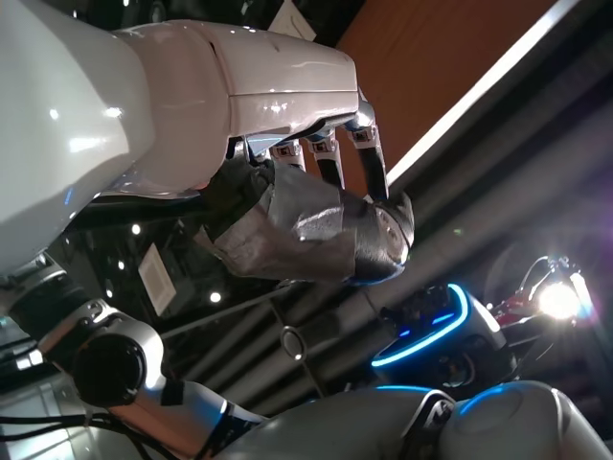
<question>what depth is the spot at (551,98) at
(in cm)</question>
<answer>~185.4 cm.</answer>
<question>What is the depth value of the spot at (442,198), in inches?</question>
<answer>~87.5 in.</answer>
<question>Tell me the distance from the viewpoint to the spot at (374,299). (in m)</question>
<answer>~2.550 m.</answer>
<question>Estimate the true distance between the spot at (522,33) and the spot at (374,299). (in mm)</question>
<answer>~2243 mm.</answer>
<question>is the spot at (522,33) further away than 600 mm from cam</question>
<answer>No.</answer>
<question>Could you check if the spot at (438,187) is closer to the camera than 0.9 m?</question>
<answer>No.</answer>
